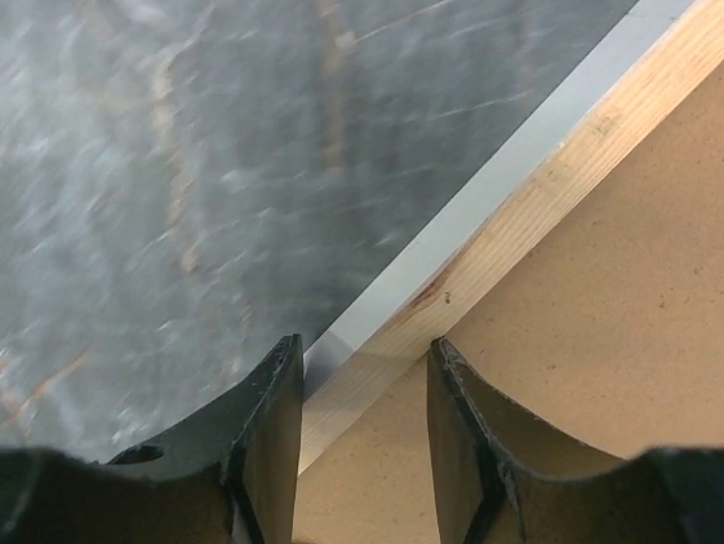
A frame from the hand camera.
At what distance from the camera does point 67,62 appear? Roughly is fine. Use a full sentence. Point 67,62 has a depth from the camera of 12cm.
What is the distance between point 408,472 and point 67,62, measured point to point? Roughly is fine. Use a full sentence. The distance separating point 408,472 and point 67,62 is roughly 14cm.
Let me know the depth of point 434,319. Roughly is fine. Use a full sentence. Point 434,319 sits 14cm from the camera.
